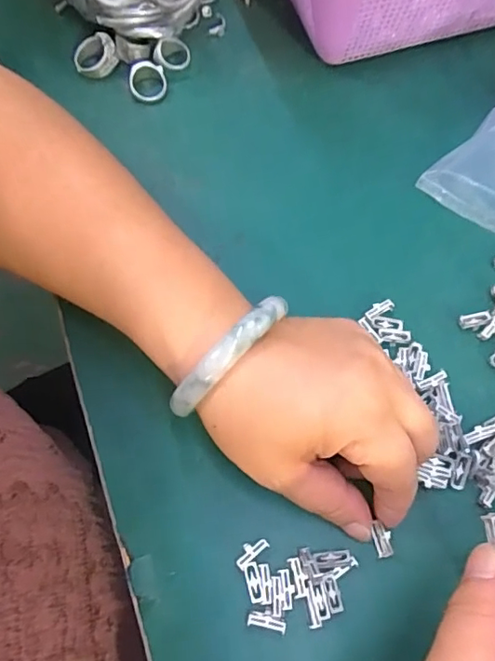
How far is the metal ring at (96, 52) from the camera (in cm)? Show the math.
Endpoints: (97, 31), (97, 79)
Actual span ≈ 3.2 cm
Span in the image = 79 - 31 = 48 px
Focal length ≈ 530 px
Distance = focal length * actual span / span in the image = 530 * 3.2 / 48 = 35.3 cm
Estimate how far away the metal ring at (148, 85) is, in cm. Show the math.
Endpoints: (146, 59), (146, 105)
Actual span ≈ 2.9 cm
Span in the image = 105 - 59 = 46 px
Distance = focal length * actual span / span in the image = 530 * 2.9 / 46 = 33.4 cm
